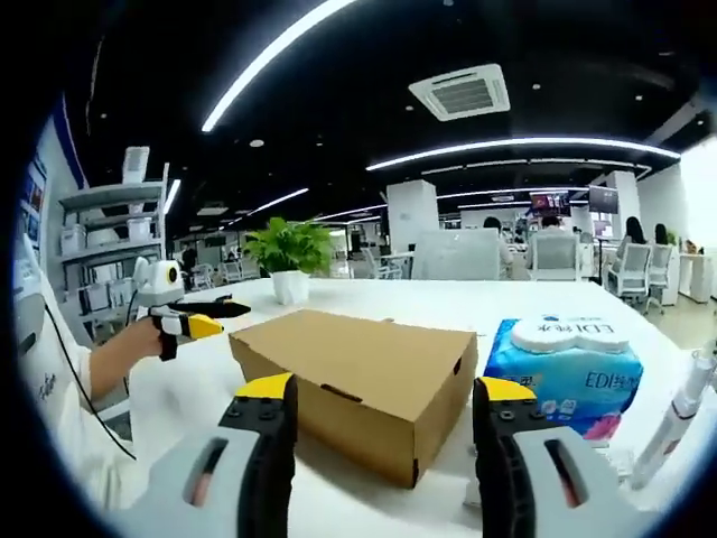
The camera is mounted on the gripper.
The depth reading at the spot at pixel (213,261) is 4.8 metres.
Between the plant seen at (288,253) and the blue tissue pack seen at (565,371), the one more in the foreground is the blue tissue pack.
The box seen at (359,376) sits 0.2 metres from the camera.
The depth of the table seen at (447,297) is 0.8 metres.
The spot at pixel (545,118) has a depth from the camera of 2.2 metres.
